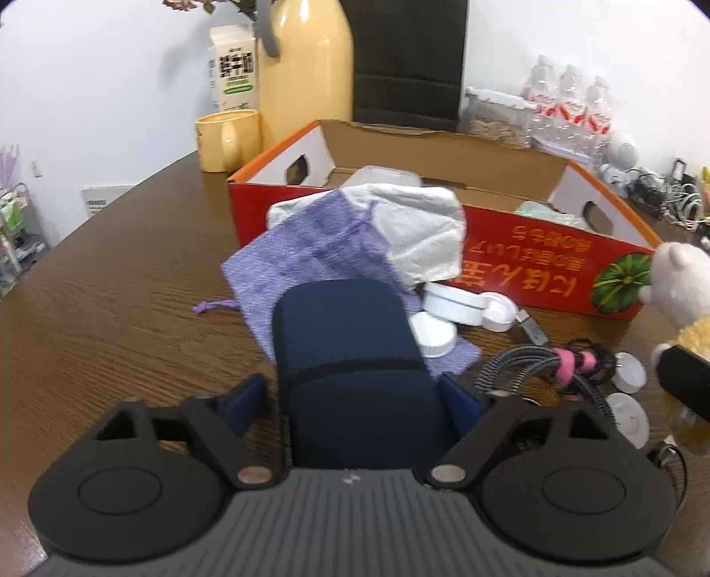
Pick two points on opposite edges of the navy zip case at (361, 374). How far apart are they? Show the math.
Actual size ≈ 6.5 cm
Endpoints: (278, 382), (428, 369)
Apparent size = √((428 − 278)² + (382 − 369)²) = 151 px
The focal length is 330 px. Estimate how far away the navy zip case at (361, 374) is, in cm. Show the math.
Depth = focal length × actual size / apparent size = 330 × 6.5 / 151 = 14.2 cm
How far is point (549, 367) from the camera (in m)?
0.150
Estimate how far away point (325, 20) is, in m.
0.323
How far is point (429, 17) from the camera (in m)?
0.372
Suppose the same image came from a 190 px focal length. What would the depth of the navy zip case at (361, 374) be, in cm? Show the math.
Depth = focal length × actual size / apparent size = 190 × 6.5 / 151 = 8.2 cm
